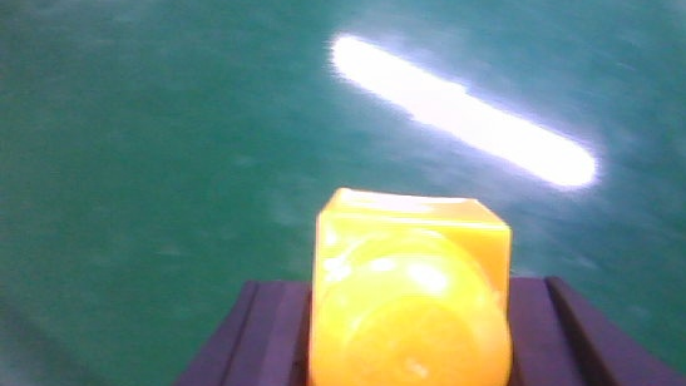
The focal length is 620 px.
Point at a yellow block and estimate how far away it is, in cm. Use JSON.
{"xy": [408, 345], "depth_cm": 8.8}
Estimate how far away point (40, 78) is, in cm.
37.9
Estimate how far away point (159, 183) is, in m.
0.354
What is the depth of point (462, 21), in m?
0.440
